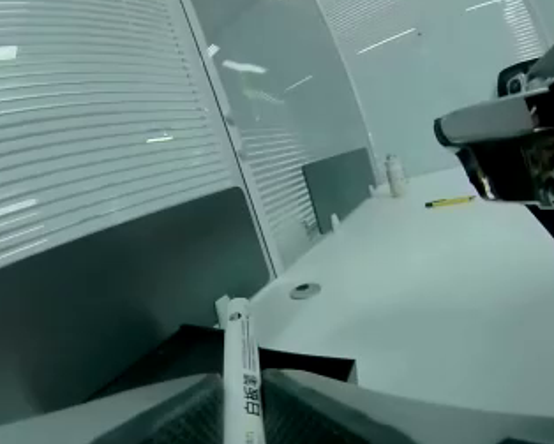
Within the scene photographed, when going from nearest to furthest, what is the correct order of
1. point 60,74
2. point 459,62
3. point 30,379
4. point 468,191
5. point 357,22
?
point 30,379 < point 60,74 < point 468,191 < point 459,62 < point 357,22

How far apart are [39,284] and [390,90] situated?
1797mm

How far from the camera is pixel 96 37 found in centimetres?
38.5

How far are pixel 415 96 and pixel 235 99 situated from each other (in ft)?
4.147

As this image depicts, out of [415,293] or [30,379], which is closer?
[30,379]

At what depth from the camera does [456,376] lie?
231 mm

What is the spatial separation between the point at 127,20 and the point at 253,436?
70.6 centimetres

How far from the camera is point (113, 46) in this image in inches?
16.34

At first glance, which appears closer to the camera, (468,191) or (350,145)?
(468,191)

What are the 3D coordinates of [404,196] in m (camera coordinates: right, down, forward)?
(0.547, -0.112, 1.107)

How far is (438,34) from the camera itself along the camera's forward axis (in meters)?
1.253

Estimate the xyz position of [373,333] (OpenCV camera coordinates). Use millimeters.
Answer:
(137, 154, 349)

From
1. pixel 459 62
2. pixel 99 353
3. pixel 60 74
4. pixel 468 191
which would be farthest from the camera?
pixel 459 62

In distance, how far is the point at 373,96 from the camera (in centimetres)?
154.2

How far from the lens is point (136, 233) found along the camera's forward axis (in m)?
0.367

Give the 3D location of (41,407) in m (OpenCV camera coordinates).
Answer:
(-0.286, 0.233, 0.208)

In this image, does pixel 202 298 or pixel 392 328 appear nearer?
pixel 392 328

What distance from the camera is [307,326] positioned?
0.415m

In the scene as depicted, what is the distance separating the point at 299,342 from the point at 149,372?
217mm

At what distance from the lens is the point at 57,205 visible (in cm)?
31.1

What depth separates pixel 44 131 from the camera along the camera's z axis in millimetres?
305

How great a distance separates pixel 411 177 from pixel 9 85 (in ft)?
5.763

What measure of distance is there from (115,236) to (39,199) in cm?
12.7
